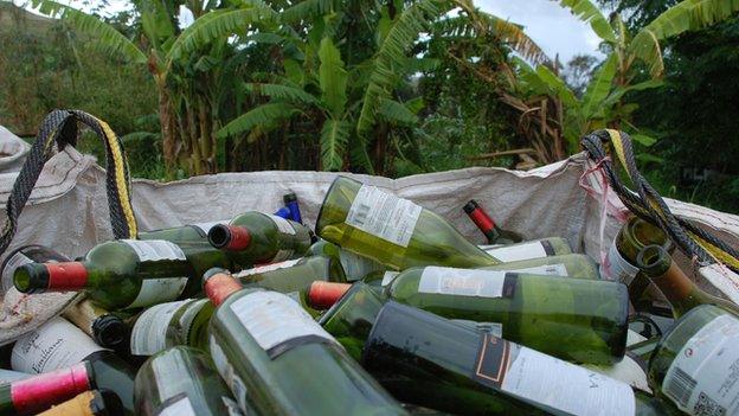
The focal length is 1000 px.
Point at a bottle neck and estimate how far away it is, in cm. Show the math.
Location: (51, 277)
Edge pixels: (13, 279), (88, 275)
Span in pixels = sqrt((88 - 13)^2 + (279 - 275)^2) = 75 px
Real span: about 7.1 cm
Depth = focal length * real span / span in pixels = 1000 * 7.1 / 75 = 94.7 cm
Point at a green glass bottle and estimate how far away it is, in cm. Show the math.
Location: (527, 307)
Edge pixels: (392, 281), (627, 328)
Span in pixels = sqrt((627 - 392)^2 + (328 - 281)^2) = 240 px
Real span: about 22.1 cm
Depth = focal length * real span / span in pixels = 1000 * 22.1 / 240 = 92.1 cm
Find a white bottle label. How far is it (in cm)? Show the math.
Location: (275, 319)
Edge pixels: (231, 305), (335, 340)
Span in pixels = sqrt((335 - 231)^2 + (340 - 305)^2) = 110 px
Real span: about 8.6 cm
Depth = focal length * real span / span in pixels = 1000 * 8.6 / 110 = 78.2 cm
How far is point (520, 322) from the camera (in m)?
0.920
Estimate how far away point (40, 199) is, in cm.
138.7
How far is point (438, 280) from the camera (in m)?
0.931
